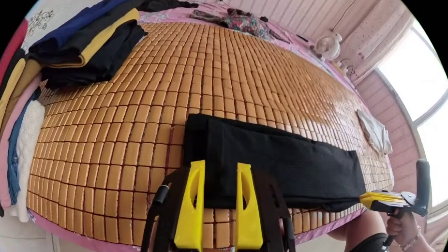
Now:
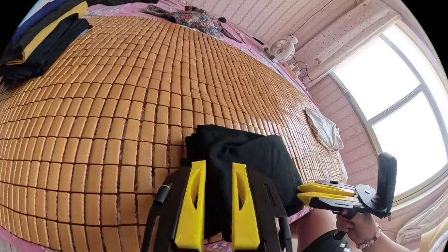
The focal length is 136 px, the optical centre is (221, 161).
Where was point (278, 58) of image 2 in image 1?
[326, 56]
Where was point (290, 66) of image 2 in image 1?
[336, 63]
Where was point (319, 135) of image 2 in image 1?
[370, 139]
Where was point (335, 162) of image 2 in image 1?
[383, 167]
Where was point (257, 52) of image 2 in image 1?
[305, 51]
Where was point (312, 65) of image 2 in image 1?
[357, 60]
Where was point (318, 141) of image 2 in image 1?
[370, 145]
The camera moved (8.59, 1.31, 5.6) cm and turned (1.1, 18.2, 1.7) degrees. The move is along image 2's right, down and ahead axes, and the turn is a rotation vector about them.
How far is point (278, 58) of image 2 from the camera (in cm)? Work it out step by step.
Same point in image 1: (326, 56)
Lens distortion: too large to triangulate
Depth by eye ≈ 94.9 cm
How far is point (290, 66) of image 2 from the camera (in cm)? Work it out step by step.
Same point in image 1: (336, 63)
Lens distortion: too large to triangulate
Depth by eye ≈ 114.8 cm
